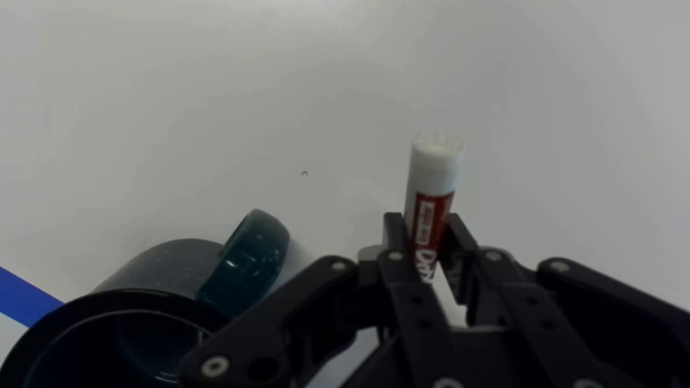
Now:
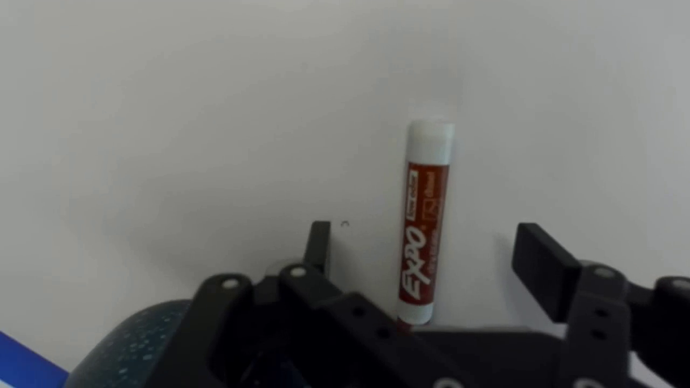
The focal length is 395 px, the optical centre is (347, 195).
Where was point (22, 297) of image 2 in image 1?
[52, 253]
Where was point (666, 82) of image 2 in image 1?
[523, 57]
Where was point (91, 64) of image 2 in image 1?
[107, 64]
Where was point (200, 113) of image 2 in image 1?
[191, 97]
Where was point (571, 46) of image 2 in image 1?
[453, 35]
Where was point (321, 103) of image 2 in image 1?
[281, 84]
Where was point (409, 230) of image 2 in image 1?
moved
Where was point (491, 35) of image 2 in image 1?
[397, 30]
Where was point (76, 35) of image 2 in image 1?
[96, 44]
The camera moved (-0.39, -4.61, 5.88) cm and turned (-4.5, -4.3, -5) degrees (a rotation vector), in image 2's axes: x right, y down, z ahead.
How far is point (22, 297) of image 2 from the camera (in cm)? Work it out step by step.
Match in image 1: (52, 253)
Lens distortion: small
Without the rotation = (52, 253) rotated by (4.5, 4.3, 5) degrees = (95, 196)
Disparity in y = 196 - 297 = -101 px
Pixels from centre = 196 - 195 = 1 px
Depth = (focal length · move down - pixels from centre · move ahead) / disparity = (395 · (-4.61) - 1 · 5.88) / (-101) = (-1820.95 - 5.88) / (-101) = -1826.83 / (-101) = 18.1 cm
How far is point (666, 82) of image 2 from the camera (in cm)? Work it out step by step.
Match in image 1: (523, 57)
Lens distortion: small
Without the rotation = (523, 57) rotated by (4.5, 4.3, 5) degrees = (580, 33)
Disparity in x = 580 - 666 = -86 px
Pixels from centre = 580 - 347 = 233 px
Depth = (focal length · move right - pixels from centre · move ahead) / disparity = (395 · (-0.39) - 233 · 5.88) / (-86) = (-154.05 - 1370.04) / (-86) = -1524.09 / (-86) = 17.7 cm
